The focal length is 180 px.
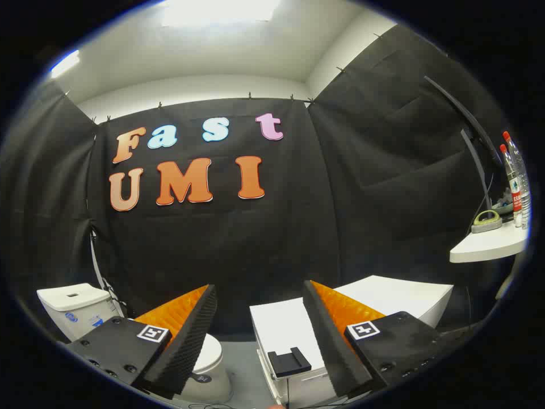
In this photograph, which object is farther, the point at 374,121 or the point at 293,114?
the point at 293,114

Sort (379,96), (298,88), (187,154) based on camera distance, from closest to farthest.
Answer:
(379,96) → (187,154) → (298,88)

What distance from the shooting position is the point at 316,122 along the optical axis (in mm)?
1248

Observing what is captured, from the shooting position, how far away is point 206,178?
995 millimetres

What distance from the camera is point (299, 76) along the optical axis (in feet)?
5.46

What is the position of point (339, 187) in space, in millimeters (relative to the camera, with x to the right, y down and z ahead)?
(426, -122, 1099)

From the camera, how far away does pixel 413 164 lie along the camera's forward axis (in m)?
0.65

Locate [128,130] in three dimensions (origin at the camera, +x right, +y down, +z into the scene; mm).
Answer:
(-1055, -649, 924)

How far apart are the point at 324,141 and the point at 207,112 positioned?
0.87 m

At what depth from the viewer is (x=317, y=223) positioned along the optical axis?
109.4cm

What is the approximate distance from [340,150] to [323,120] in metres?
0.34

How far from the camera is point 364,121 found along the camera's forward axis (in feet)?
2.84

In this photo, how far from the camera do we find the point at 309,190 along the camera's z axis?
1.12 metres

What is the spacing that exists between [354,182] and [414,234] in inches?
19.72

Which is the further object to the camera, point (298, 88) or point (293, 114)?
point (298, 88)

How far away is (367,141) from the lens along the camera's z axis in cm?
89.2

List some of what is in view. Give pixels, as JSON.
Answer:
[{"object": "white shelf", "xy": [485, 247]}, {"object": "white box", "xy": [289, 329]}, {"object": "small black bracket", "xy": [289, 362]}, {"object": "white toilet", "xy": [79, 312]}]

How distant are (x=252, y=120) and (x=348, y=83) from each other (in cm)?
75.5
